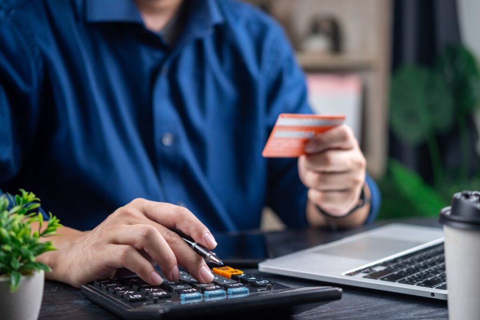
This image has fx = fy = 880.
[request] To pick up the silver pen, how wide is it across?
[reply] 0.8 cm
[request] How much distance lies between the laptop keyboard at column 412, row 268 and the silver pen at column 198, row 247, point to point?
[reply] 23.3 cm
[request] Please tell me the depth of the laptop keyboard as seen from the camera.
[reply] 90.2 cm
